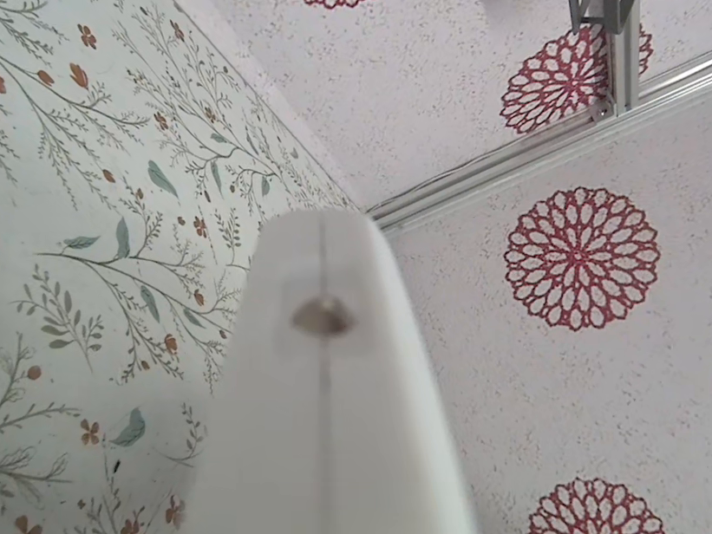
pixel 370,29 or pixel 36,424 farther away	pixel 370,29
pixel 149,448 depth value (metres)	0.306
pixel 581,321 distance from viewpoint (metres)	0.839
